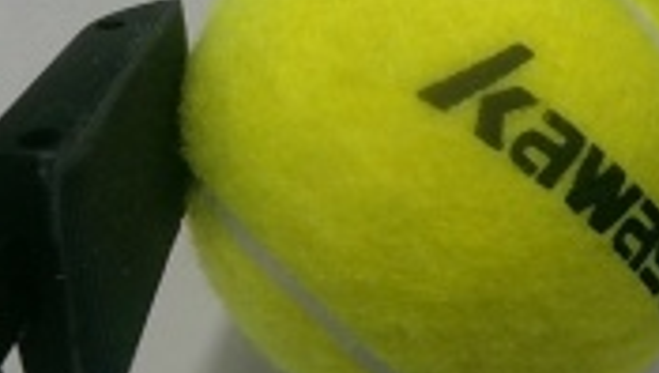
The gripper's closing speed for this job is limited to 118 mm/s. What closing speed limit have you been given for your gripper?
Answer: 118 mm/s
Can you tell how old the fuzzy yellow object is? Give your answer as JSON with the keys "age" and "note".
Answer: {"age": null, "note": "I can't tell its age from the photo."}
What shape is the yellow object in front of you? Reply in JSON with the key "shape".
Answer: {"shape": "sphere"}
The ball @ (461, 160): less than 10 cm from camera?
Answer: yes
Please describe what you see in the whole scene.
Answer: A bright yellow-green tennis ball with dark lettering and a pale seam fills much of the view, partly cut off by the edge of the photo. A black gripper finger is on the left, right beside the ball. The background is a plain, light grey surface.
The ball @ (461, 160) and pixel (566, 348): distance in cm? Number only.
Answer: 2.1
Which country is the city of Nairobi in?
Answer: Kenya
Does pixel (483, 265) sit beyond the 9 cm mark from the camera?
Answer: no
